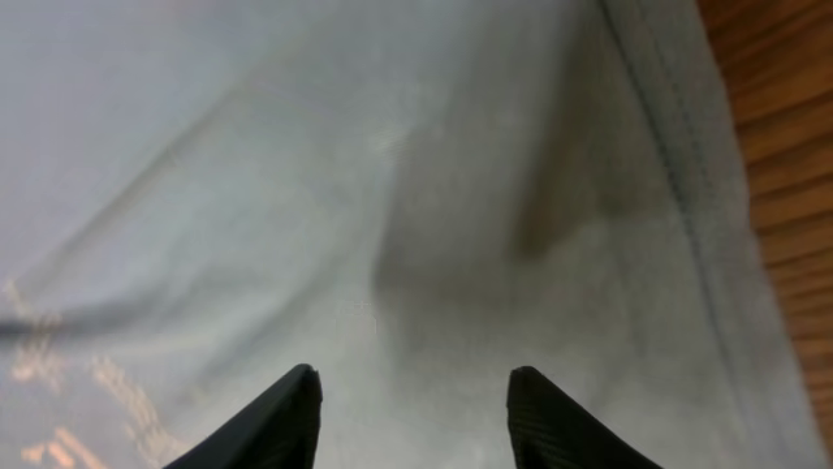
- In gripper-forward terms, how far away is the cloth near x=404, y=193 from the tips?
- ~4.2 cm
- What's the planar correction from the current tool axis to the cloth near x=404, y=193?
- left by 0.3 cm, then up by 3.1 cm
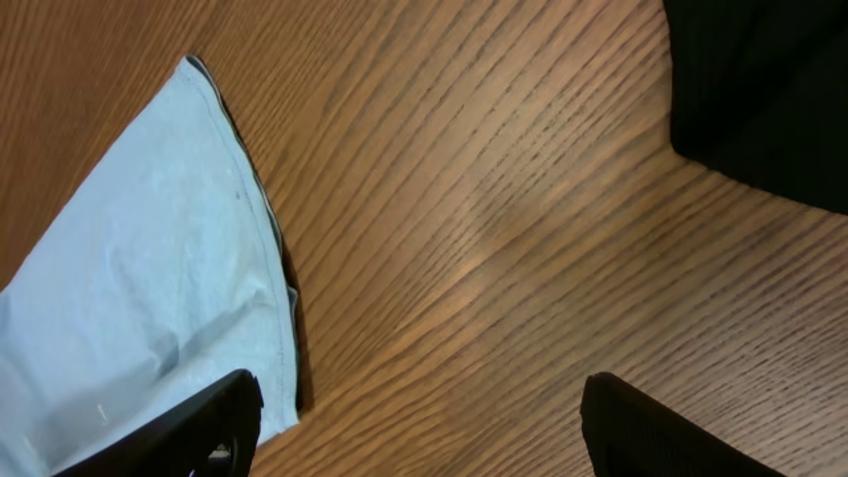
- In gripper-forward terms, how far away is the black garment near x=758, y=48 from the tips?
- ~10.3 cm
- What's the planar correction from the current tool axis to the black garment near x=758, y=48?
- right by 12.6 cm, then up by 6.9 cm
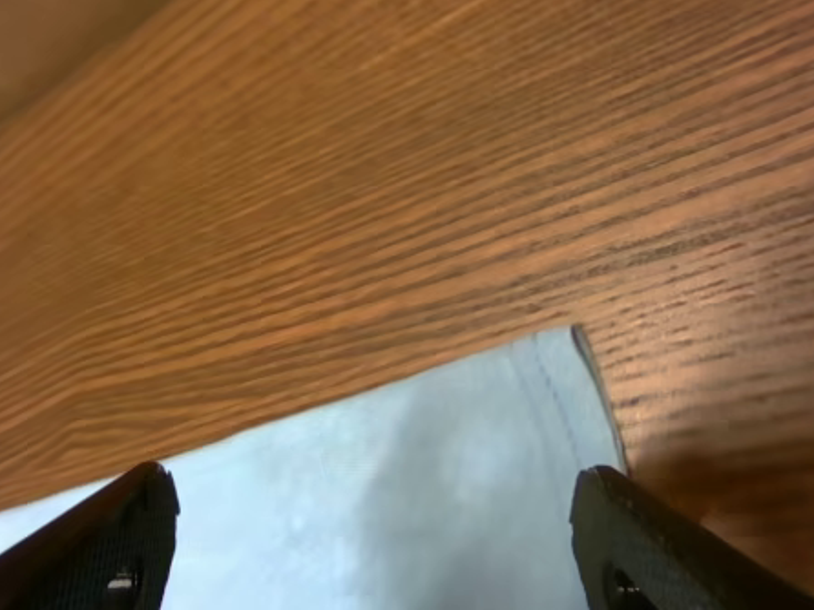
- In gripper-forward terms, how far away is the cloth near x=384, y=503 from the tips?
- ~4.3 cm
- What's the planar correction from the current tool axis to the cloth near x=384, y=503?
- right by 0.3 cm, then down by 4.5 cm
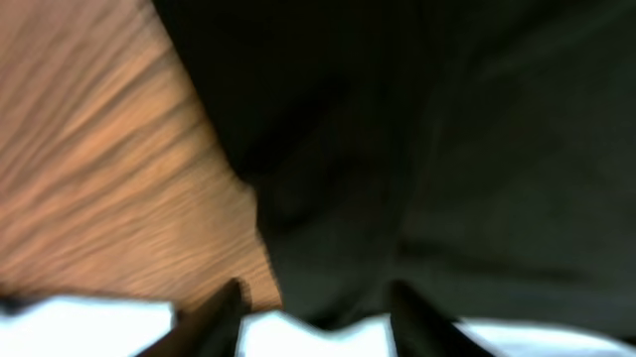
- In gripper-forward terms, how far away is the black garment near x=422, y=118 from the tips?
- ~2.4 cm
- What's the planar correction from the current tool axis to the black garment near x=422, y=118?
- right by 3.3 cm, then up by 4.7 cm
